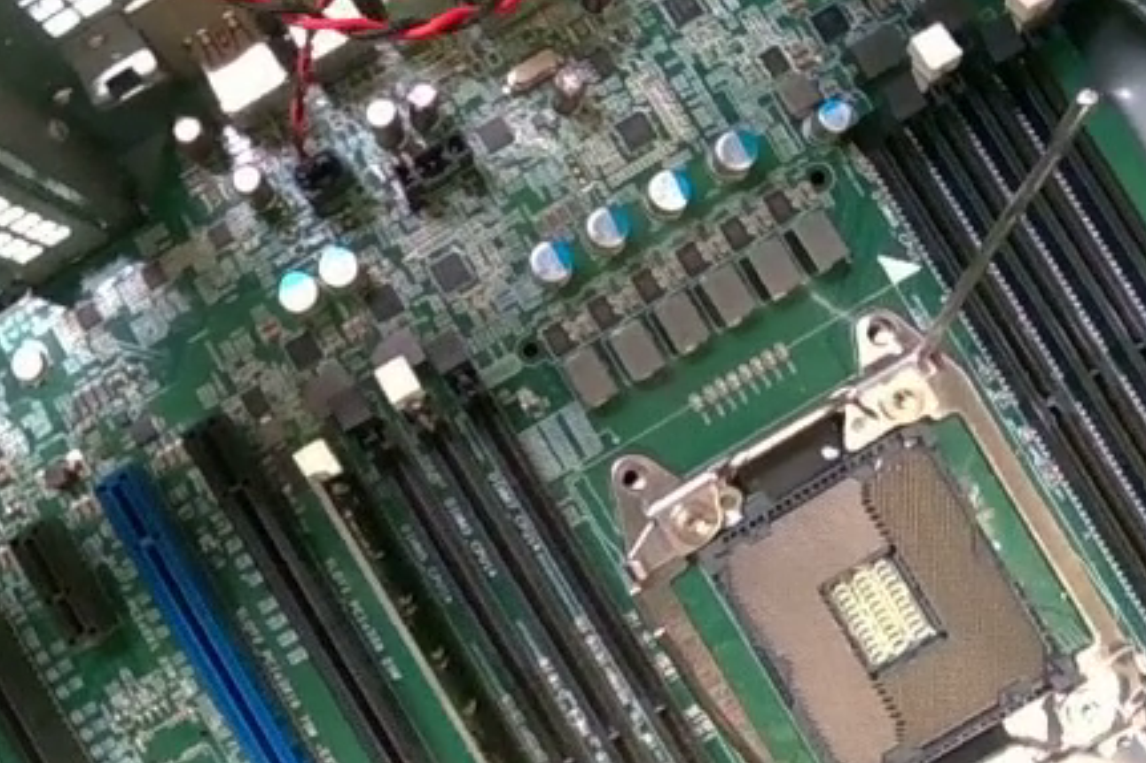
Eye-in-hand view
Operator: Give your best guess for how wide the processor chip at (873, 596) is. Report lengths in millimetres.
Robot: 49 millimetres
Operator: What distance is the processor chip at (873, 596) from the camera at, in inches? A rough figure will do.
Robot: 8 inches
